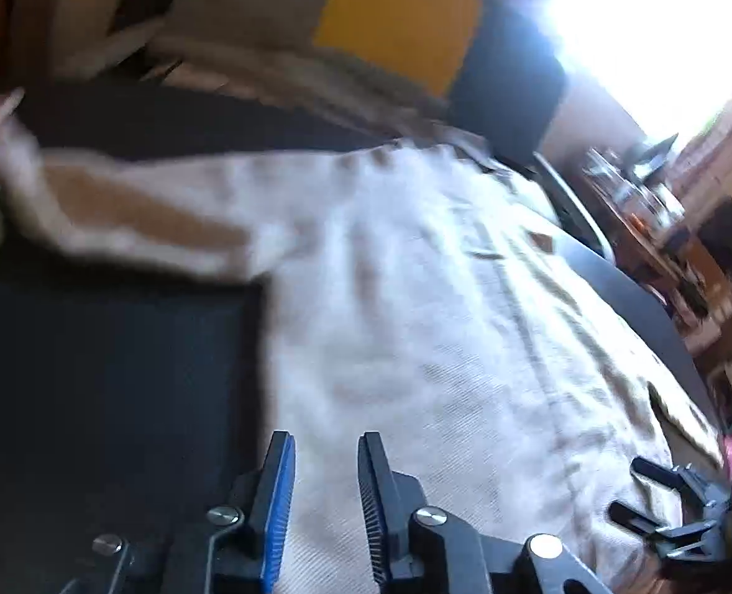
I want to know how far the dark table @ (55, 392) is from the camera. (in centimeters)
approx. 14.2 centimetres
I want to know how far the cream sweater @ (428, 343) is from the camera. (in centimeters)
approx. 26.4 centimetres
I want to know how far the spot at (583, 337) is from the camera. (in centimeters)
approx. 37.2 centimetres
I want to know how far the spot at (551, 49) is from the camera. (in centimeters)
approx. 94.6 centimetres
